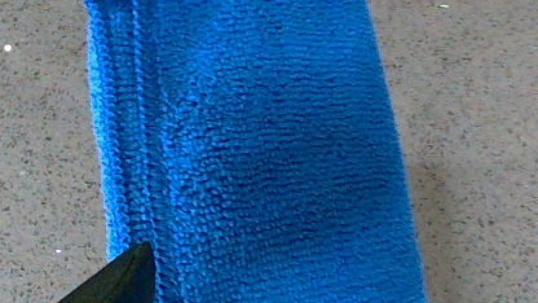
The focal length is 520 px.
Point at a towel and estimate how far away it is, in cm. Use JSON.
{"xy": [265, 228], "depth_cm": 13.4}
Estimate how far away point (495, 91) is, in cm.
29.3
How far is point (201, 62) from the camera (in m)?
0.142
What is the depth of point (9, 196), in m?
0.296
